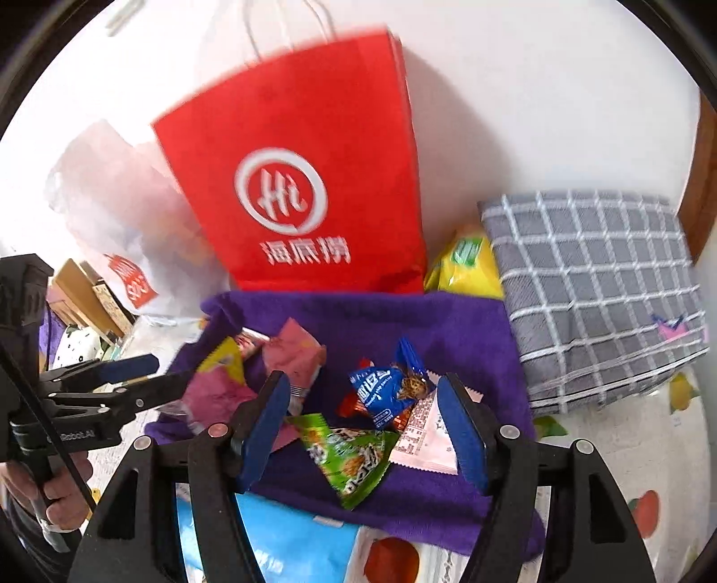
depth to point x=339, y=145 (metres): 0.177
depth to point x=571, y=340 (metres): 0.193
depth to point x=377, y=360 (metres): 0.262
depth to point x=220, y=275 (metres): 0.328
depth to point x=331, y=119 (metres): 0.162
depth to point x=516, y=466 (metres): 0.056
